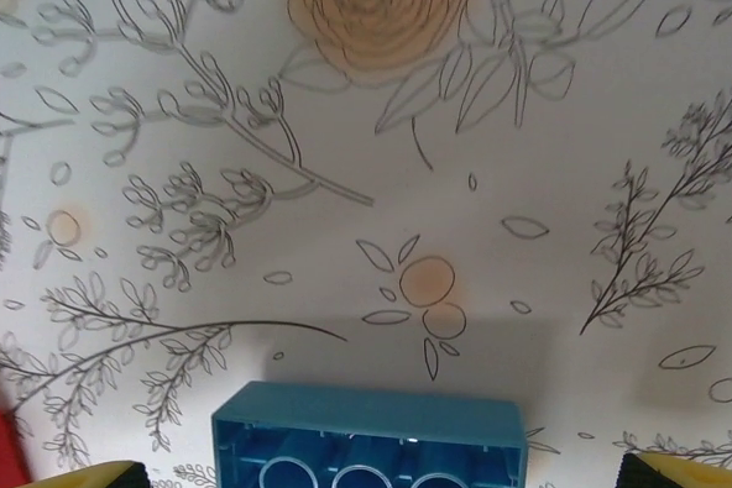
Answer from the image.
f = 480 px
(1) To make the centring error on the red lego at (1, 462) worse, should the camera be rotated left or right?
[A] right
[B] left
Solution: [A]
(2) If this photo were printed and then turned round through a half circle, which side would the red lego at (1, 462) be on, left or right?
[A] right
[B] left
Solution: [A]
